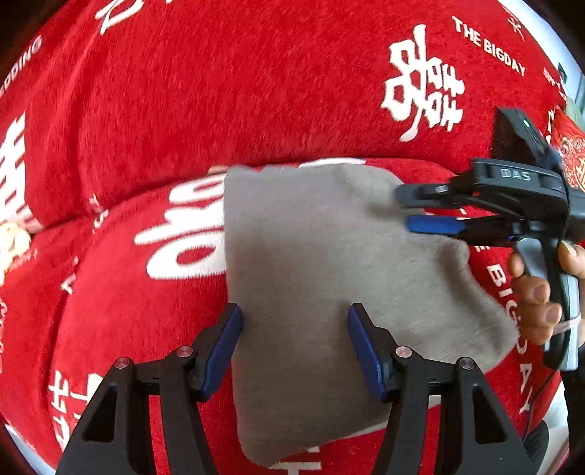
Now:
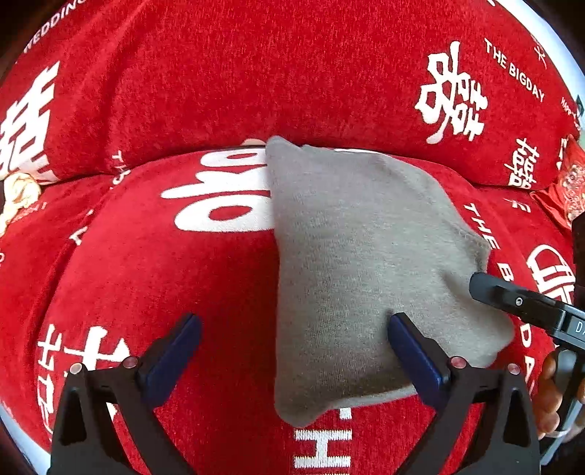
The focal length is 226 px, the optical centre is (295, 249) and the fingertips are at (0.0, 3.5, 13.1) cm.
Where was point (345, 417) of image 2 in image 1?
[313, 451]
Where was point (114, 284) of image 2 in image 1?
[103, 333]
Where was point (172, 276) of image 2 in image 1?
[149, 325]
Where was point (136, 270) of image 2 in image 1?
[119, 319]
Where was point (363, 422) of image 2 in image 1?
[332, 454]
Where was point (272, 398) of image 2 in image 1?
[238, 438]
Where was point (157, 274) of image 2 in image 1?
[137, 324]
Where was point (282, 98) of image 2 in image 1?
[235, 122]
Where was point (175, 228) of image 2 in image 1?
[148, 276]
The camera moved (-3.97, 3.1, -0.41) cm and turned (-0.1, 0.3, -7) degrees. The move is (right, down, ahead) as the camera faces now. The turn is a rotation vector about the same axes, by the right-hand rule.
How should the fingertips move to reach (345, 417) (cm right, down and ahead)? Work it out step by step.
Same point in image 1: (313, 451)
Lens distortion: too large to triangulate
Depth by eye ≈ 12.1 cm
Right of the camera ≈ 3.4 cm
Down from the camera ≈ 11.5 cm
Offset = (right, down, depth) - fingertips = (3.4, 11.5, 12.1) - (0.0, 3.5, 13.1) = (3.4, 8.0, -1.0) cm
Between the fingers? no
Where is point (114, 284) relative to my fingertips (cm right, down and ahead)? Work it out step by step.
Same point in image 1: (103, 333)
Lens distortion: too large to triangulate
Depth by eye ≈ 16.4 cm
Right of the camera ≈ -17.3 cm
Down from the camera ≈ 3.3 cm
Offset = (right, down, depth) - fingertips = (-17.3, 3.3, 16.4) - (0.0, 3.5, 13.1) = (-17.3, -0.2, 3.3) cm
Between the fingers? no
